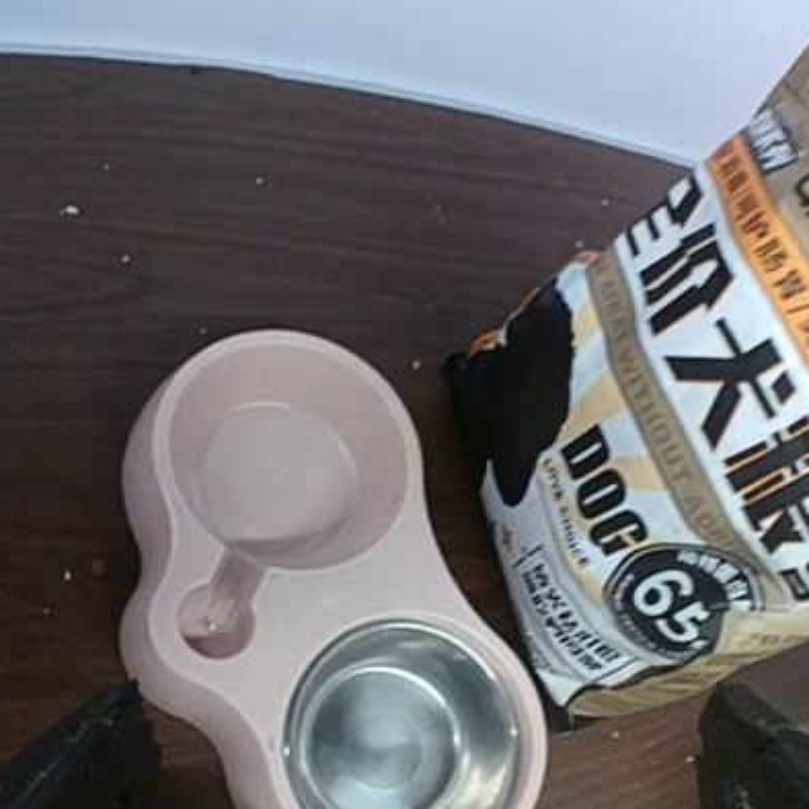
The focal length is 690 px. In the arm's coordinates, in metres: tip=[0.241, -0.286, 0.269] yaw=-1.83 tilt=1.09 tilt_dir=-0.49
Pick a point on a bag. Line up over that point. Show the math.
Bag: at (771, 415)
Where the gripper would land: (213, 766)
Offset right in the picture ≈ 0.147 m
Offset up in the picture ≈ 0.109 m
Picture right, in the arm's axes = (cos(yaw), sin(yaw)) = (cos(-1.83), sin(-1.83)) = (-0.256, -0.967)
Picture up, in the arm's axes = (-sin(yaw), cos(yaw)) = (0.967, -0.256)
Move = offset right × picture right + offset up × picture up = 0.147 × (-0.256, -0.967) + 0.109 × (0.967, -0.256) = (0.068, -0.170) m
New position = tip + move = (0.241, -0.286) + (0.068, -0.170) = (0.309, -0.456) m
Length of the move = √(0.068² + (-0.170)²) = 0.183 m
Already lined up (within 0.02 m)? 0.183 ≥ 0.02, so no
